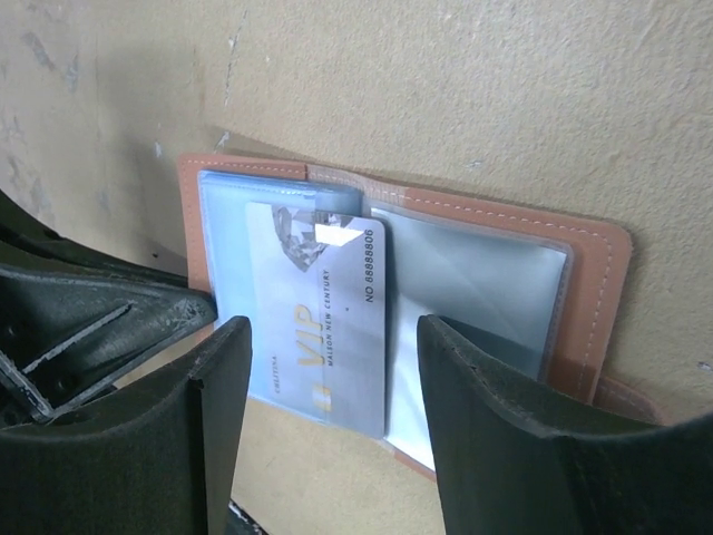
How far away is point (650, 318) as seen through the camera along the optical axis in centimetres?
11.5

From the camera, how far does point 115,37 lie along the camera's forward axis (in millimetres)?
220

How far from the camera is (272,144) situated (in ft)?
0.58

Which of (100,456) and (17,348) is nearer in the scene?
(100,456)

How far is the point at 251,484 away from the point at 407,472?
138 mm

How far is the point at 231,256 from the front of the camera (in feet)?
0.60

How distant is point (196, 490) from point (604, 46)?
0.397 ft

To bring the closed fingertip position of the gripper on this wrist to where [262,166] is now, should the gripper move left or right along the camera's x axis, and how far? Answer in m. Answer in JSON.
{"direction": "left", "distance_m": 0.029}

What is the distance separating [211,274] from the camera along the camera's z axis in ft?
0.64

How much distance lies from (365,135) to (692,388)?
0.11m

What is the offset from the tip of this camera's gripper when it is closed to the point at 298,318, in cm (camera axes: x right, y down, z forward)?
(-1.4, 0.1, 2.7)

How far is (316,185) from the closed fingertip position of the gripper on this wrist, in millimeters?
47

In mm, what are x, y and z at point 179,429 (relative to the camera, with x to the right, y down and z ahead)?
(-30, 27, 80)

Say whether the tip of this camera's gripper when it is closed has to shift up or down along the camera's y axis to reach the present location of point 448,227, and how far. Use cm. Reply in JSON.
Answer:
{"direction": "up", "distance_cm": 2.9}

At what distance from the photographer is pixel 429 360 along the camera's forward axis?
12.8 centimetres

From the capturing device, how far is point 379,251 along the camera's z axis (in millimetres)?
151

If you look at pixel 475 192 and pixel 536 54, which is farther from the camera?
pixel 475 192

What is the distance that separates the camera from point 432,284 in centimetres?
14.8

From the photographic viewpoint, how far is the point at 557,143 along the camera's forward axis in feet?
0.38

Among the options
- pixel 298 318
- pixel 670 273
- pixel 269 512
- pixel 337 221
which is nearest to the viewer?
pixel 670 273

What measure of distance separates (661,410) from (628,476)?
88 mm

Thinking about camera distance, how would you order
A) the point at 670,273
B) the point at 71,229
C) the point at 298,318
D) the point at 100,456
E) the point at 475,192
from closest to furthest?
1. the point at 100,456
2. the point at 670,273
3. the point at 475,192
4. the point at 298,318
5. the point at 71,229

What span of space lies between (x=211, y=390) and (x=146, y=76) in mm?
173

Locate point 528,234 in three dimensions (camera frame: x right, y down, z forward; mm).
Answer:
(44, -8, 127)

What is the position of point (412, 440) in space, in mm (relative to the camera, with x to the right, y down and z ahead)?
(20, 62, 173)

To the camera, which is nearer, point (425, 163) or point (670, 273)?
point (670, 273)

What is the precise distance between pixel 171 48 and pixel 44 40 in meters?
0.13
